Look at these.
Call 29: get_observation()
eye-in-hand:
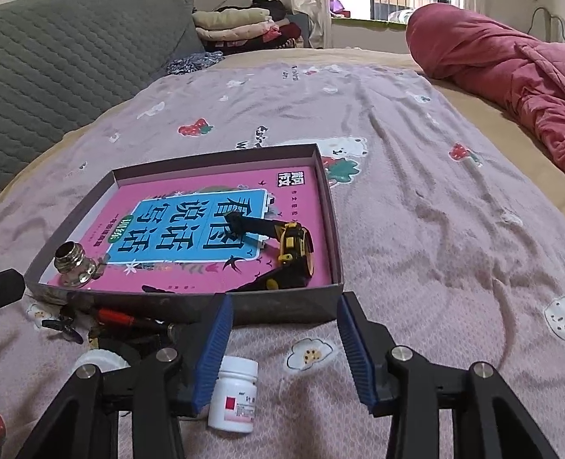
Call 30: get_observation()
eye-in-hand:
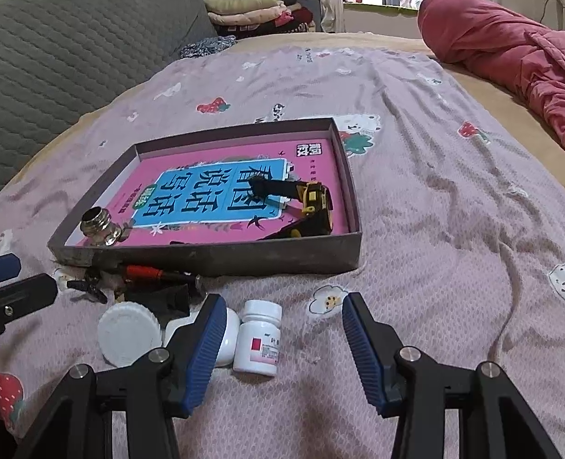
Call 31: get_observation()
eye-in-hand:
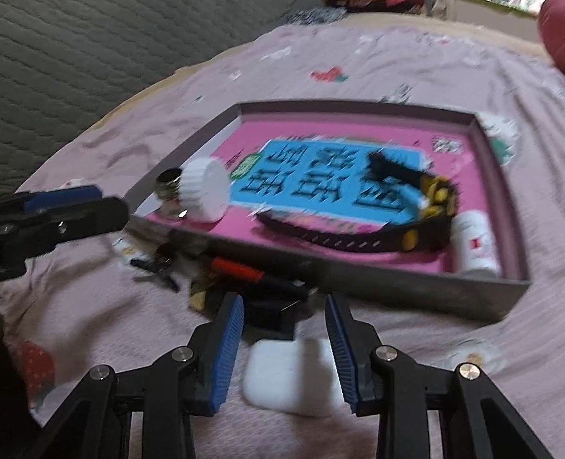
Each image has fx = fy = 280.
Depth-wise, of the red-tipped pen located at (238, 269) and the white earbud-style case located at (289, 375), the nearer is the white earbud-style case.
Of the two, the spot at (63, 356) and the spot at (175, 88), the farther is the spot at (175, 88).
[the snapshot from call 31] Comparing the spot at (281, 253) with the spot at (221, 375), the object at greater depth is the spot at (281, 253).
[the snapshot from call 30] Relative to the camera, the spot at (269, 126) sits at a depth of 0.364 metres.
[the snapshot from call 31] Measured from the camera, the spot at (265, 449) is 0.110 metres away.
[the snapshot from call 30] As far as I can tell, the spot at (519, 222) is 0.211 metres from the camera.
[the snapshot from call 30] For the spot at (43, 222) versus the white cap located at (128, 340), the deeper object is the spot at (43, 222).
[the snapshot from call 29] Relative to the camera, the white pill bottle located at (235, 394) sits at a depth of 0.140 metres.
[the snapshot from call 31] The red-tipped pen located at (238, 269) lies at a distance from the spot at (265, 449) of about 0.105 metres.
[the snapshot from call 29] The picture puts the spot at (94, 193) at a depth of 0.327 metres.
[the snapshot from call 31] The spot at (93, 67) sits 0.519 metres from the camera.
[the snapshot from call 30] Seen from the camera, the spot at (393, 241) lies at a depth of 0.225 metres.
